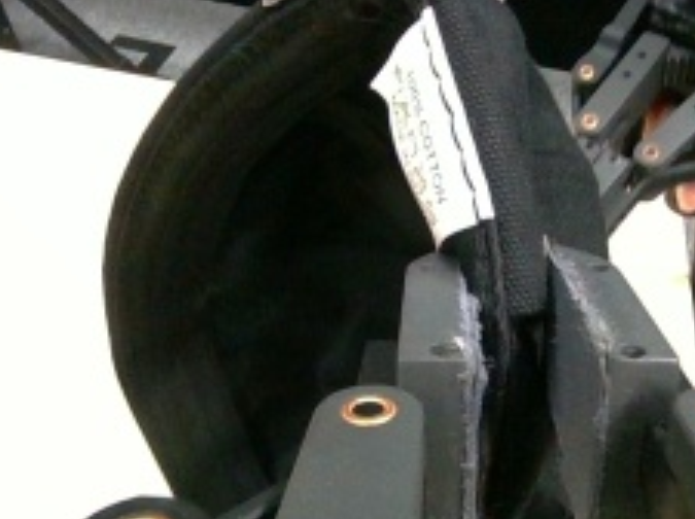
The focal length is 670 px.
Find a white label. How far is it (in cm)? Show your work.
Pixel: (412, 81)
Endpoints: (392, 139), (466, 115)
Size in the image = √((466 - 392)² + (139 - 115)²) = 78 px
True size ≈ 1.3 cm
Depth = focal length × true size / size in the image = 670 × 1.3 / 78 = 11.2 cm
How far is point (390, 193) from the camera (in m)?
0.176
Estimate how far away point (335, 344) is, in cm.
18.4
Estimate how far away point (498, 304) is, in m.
0.096
